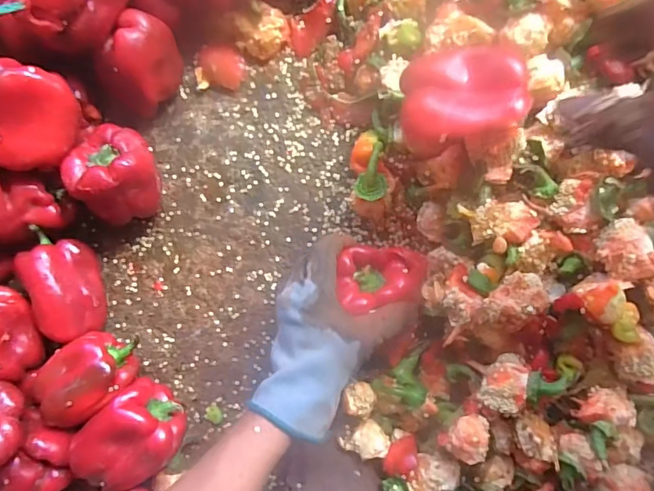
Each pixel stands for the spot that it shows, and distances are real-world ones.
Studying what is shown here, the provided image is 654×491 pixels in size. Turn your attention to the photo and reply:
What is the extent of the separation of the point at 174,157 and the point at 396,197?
0.217 m

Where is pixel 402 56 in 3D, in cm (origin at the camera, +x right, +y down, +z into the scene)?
(6.2, -15.5, 40.8)

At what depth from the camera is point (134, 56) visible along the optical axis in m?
0.394

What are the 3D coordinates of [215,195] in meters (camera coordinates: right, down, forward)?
(-0.108, -0.048, 0.462)

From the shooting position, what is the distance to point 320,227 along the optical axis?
17.82 inches

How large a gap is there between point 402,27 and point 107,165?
0.267 m

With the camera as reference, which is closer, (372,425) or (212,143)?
(372,425)

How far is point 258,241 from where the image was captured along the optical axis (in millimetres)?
460

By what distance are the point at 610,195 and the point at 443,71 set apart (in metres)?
0.149

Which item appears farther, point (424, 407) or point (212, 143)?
point (212, 143)

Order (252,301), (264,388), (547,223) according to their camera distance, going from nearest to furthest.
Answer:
(264,388) < (547,223) < (252,301)

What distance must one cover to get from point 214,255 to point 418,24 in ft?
0.894

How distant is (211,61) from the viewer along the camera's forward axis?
17.58 inches

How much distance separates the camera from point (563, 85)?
0.359 m

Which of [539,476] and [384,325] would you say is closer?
[384,325]

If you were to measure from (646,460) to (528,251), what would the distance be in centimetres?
21.9

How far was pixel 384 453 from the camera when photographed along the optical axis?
1.278 feet

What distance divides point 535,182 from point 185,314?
33.8 centimetres

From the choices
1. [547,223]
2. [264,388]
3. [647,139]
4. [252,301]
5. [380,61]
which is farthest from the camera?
[252,301]

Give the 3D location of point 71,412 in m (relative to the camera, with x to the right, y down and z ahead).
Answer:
(-0.220, 0.144, 0.390)

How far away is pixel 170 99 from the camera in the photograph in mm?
455

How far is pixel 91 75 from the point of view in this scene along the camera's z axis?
42.6 cm

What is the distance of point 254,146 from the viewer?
0.458 metres
